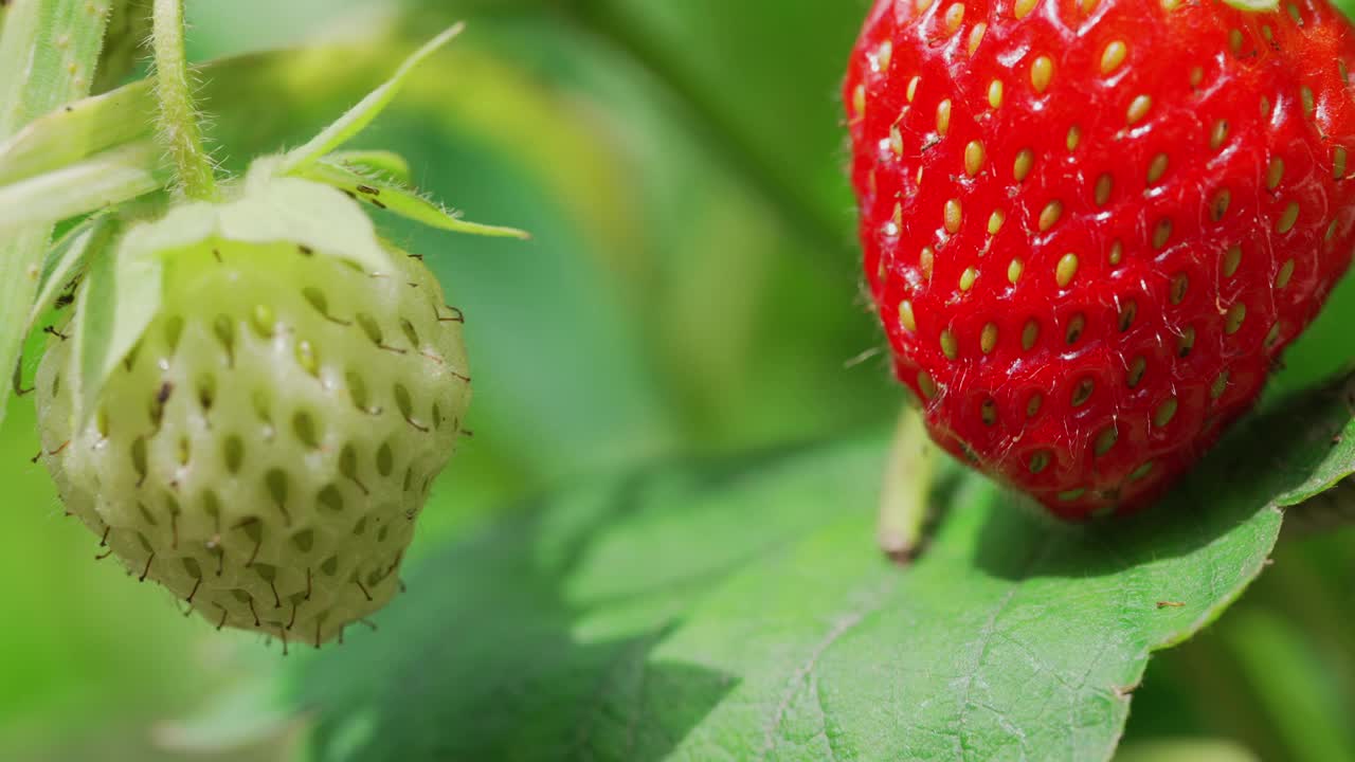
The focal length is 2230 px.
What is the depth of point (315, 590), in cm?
11.5
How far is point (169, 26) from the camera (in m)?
0.11
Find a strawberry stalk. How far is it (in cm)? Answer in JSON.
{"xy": [906, 490], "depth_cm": 13.7}
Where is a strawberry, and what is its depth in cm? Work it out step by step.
Position in the image: (265, 429)
Edges: (102, 543), (444, 307)
Size in pixels = √((444 − 102)² + (543 − 307)²) = 416 px
True size ≈ 2.1 cm
Depth = focal length × true size / size in pixels = 2230 × 2.1 / 416 = 11.3 cm
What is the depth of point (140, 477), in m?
0.11
